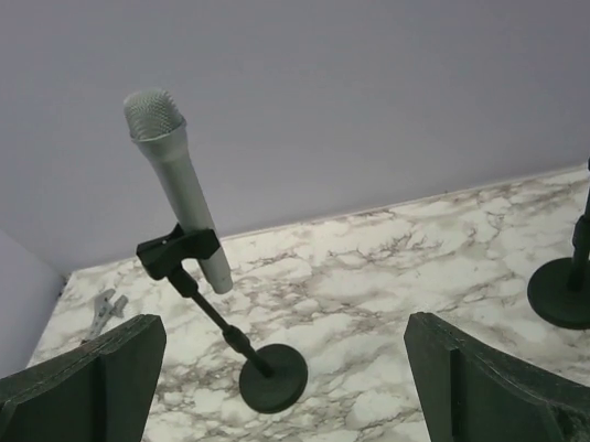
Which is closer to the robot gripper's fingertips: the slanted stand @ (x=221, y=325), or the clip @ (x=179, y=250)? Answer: The clip.
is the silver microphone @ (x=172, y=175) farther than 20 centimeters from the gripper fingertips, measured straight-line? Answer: Yes.
